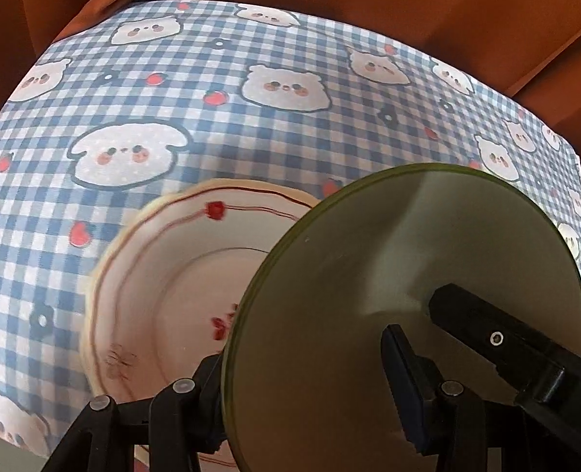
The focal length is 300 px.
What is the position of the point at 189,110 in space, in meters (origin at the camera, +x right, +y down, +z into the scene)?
(-0.101, -0.124, 0.266)

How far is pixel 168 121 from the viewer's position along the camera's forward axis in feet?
0.838

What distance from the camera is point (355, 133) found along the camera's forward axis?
304 mm

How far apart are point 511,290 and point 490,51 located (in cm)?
54.2

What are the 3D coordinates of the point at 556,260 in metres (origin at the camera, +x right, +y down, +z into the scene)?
(0.095, 0.007, 0.075)

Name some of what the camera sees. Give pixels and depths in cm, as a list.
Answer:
- green bowl (413, 301): 11.5 cm
- counter (219, 116): 27.1 cm
- cream plate (180, 281): 17.6 cm

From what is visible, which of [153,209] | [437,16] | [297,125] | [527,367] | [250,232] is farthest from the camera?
[437,16]

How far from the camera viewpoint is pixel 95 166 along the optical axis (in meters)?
0.222

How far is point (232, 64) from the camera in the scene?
1.002 feet

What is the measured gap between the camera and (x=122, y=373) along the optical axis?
0.131 metres

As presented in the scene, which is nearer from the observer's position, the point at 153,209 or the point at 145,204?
the point at 153,209

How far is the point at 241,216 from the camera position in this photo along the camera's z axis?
0.183 meters

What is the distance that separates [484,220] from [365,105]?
0.933ft

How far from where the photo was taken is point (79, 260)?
192 millimetres

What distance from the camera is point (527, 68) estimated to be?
380mm

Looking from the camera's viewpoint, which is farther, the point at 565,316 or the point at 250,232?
the point at 250,232

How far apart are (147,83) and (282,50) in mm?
176

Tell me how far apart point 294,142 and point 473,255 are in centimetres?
21.3
